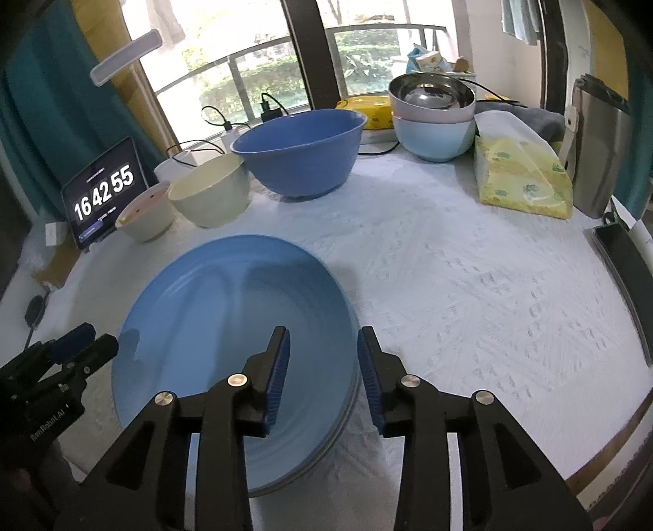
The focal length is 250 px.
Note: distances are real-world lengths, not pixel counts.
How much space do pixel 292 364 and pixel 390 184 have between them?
0.771 feet

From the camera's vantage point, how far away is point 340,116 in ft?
0.967

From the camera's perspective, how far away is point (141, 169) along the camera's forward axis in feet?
1.327

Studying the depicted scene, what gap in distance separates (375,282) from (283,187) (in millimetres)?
152

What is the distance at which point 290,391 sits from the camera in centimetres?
14.0

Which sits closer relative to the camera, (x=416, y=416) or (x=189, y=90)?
(x=416, y=416)

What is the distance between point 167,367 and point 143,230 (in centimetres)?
24.9

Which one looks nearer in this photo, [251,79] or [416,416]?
[416,416]

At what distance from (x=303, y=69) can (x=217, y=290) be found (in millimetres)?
525

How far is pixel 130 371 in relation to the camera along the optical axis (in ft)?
0.477

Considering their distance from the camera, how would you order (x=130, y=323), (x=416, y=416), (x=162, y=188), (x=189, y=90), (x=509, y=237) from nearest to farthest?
(x=416, y=416), (x=130, y=323), (x=509, y=237), (x=162, y=188), (x=189, y=90)

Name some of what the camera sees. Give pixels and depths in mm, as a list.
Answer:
- round blue plate (228,327): 186 mm
- white textured tablecloth (469,286): 171 mm

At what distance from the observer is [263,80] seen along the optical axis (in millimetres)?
1478

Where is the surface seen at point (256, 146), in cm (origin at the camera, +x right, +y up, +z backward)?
(-9.1, 16.3, -30.4)

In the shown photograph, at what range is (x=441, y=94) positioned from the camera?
0.259 metres

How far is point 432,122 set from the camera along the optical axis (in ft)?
0.786

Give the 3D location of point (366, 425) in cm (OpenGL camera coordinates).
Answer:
(2.6, -9.5, -12.7)

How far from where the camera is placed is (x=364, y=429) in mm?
126
